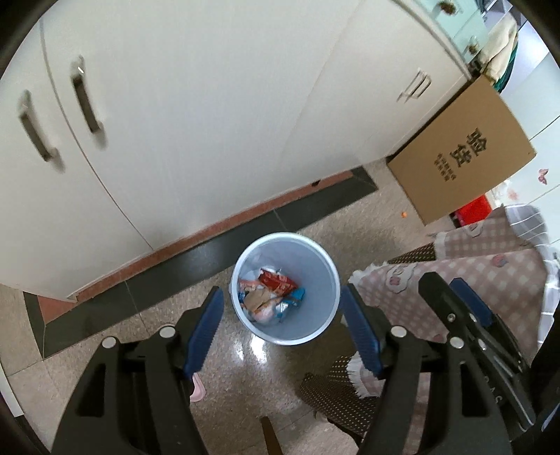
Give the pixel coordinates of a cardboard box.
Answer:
(461, 154)

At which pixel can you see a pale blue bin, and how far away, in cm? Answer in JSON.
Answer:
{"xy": [325, 311], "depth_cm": 48.0}

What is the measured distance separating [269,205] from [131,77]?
2.186 ft

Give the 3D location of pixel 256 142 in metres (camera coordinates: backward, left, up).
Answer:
(-0.397, 0.049, 0.179)

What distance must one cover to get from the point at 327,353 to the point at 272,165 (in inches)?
25.13

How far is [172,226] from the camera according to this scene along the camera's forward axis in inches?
19.90

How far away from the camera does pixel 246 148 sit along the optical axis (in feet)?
1.305

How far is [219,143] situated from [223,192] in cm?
18.4

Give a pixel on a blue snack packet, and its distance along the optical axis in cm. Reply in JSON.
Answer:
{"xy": [298, 296], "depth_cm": 62.9}

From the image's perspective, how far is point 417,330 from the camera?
1.066 feet

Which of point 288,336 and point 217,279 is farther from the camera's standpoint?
point 217,279

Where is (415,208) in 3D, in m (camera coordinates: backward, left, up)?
(-1.088, -0.790, 0.145)

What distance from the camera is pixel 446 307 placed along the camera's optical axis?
0.107 meters

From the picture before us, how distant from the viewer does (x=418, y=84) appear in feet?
1.397

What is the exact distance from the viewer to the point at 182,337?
0.233 ft

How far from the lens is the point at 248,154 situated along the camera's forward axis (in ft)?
1.377

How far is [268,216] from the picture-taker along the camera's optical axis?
0.790 metres

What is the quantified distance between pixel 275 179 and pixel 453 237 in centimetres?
49.3

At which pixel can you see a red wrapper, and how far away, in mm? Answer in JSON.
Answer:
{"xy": [278, 281], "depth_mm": 648}

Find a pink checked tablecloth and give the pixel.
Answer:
[490,280]

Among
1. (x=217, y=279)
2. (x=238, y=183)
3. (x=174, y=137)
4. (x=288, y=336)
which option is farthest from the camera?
(x=217, y=279)

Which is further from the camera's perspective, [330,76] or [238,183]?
[238,183]
